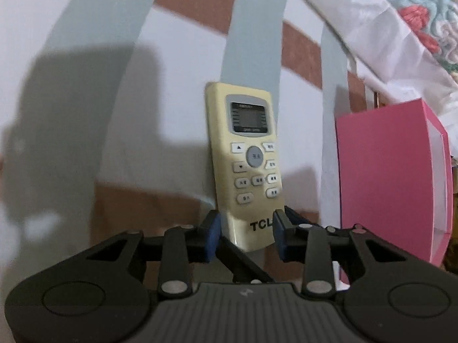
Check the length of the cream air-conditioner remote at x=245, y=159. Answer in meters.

Probably 0.114 meters.

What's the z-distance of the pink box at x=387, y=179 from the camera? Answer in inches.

Approximately 8.5 inches.

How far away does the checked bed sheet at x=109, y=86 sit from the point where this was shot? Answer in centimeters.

Somewhere near 12.4 centimeters.

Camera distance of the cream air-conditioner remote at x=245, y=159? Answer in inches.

Roughly 6.5 inches.

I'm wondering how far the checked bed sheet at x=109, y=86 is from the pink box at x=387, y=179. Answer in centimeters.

It's about 24.6 centimeters.

